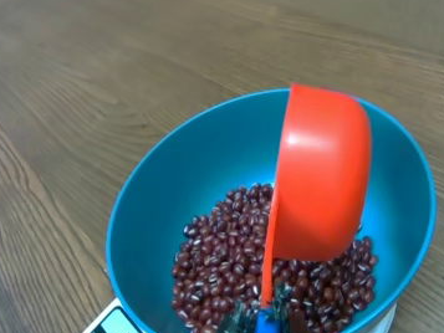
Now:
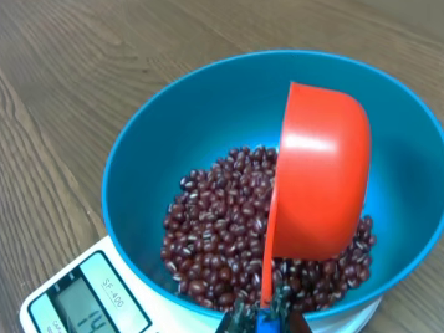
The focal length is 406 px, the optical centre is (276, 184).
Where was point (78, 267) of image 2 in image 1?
[100, 325]
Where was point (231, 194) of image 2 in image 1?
[233, 235]
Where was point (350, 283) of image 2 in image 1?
[356, 307]
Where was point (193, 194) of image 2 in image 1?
[197, 240]
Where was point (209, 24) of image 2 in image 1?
[198, 70]
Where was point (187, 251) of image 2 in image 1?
[195, 298]
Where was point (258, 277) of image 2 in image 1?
hidden
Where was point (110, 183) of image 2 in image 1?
[113, 245]
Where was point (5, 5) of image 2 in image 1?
[10, 84]
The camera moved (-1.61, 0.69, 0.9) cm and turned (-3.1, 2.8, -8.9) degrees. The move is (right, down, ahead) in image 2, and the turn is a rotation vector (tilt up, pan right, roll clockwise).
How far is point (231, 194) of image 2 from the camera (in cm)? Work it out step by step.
Match in image 1: (233, 235)
Lens distortion: small
Corrected for the turn = (233, 235) rotated by (3.1, -2.8, 8.9) degrees = (207, 204)
Parallax in x = 207 − 231 = -24 px
Pixels from centre = 207 − 276 = -69 px
Depth = (focal length × move right − pixels from centre × move ahead) ÷ parallax = (406 × (-1.61) − (-69) × 0.9) ÷ (-24) = (-653.66 − (-62.1)) ÷ (-24) = -591.56 ÷ (-24) = 24.6 cm
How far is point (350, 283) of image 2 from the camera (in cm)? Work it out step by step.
Match in image 1: (356, 307)
Lens distortion: small
Corrected for the turn = (356, 307) rotated by (3.1, -2.8, 8.9) degrees = (317, 292)
Parallax in x = 317 − 350 = -33 px
Pixels from centre = 317 − 276 = 41 px
Depth = (focal length × move right − pixels from centre × move ahead) ÷ parallax = (406 × (-1.61) − 41 × 0.9) ÷ (-33) = (-653.66 − 36.9) ÷ (-33) = -690.56 ÷ (-33) = 20.9 cm
